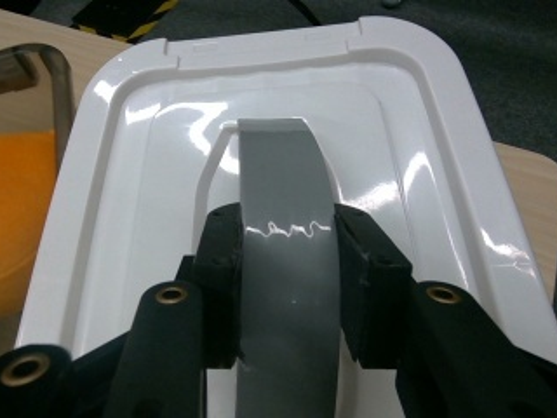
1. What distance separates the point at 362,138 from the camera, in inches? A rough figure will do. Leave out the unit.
7
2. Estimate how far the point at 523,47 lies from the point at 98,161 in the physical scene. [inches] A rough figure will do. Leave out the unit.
63
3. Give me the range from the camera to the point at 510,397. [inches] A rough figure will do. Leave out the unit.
2
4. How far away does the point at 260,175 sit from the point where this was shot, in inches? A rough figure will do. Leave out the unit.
4
